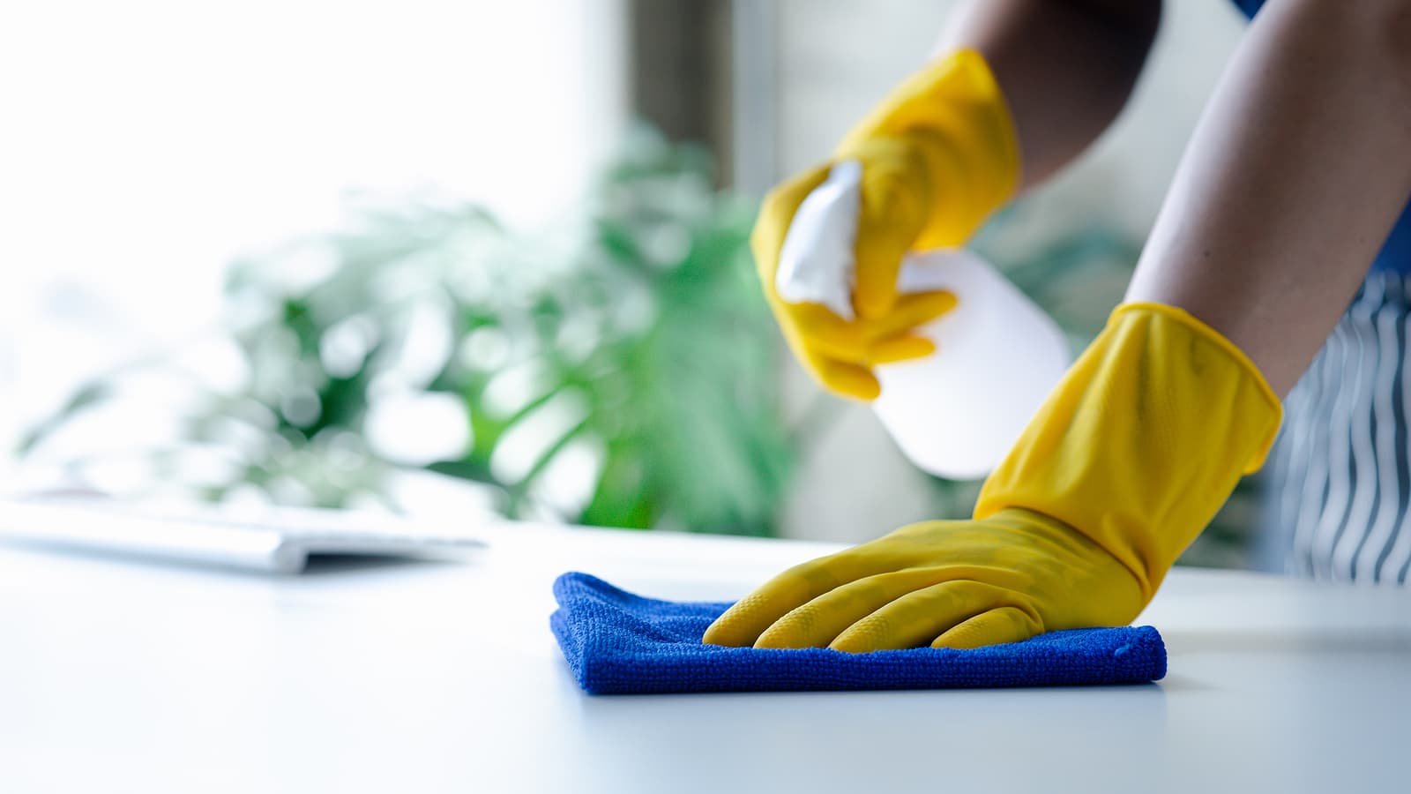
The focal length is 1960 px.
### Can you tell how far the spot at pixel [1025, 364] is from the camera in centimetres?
Approximately 87.3 centimetres

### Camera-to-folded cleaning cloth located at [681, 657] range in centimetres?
Approximately 55.2 centimetres

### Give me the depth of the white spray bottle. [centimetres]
Approximately 87.8 centimetres

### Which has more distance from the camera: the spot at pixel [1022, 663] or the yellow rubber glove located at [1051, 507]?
The yellow rubber glove located at [1051, 507]

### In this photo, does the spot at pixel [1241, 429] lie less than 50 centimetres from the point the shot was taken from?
No

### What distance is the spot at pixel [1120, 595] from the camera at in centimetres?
Approximately 66.5 centimetres

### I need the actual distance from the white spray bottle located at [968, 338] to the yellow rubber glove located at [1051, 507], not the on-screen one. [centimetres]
Approximately 20.6 centimetres

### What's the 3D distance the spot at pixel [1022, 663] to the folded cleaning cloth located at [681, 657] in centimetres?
Approximately 9.8 centimetres

